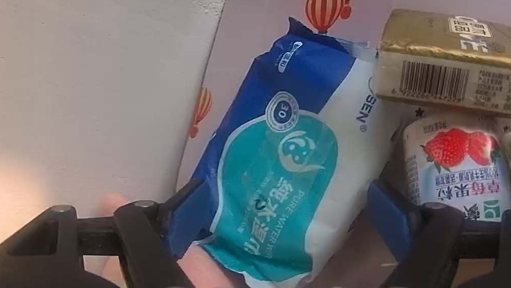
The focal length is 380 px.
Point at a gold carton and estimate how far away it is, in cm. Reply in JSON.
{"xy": [434, 58], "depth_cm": 13.3}
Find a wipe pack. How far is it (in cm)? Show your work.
Position in the image: (297, 150)
Edge pixels: (232, 270), (355, 48)
Span in the image = sqrt((355 - 232)^2 + (270 - 48)^2) = 254 px
Physical span ≈ 13.2 cm
Distance from the camera = focal length * physical span / span in the image = 380 * 13.2 / 254 = 19.7 cm
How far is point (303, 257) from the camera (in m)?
0.165
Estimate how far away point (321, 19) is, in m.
0.238
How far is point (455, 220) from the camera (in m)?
0.082
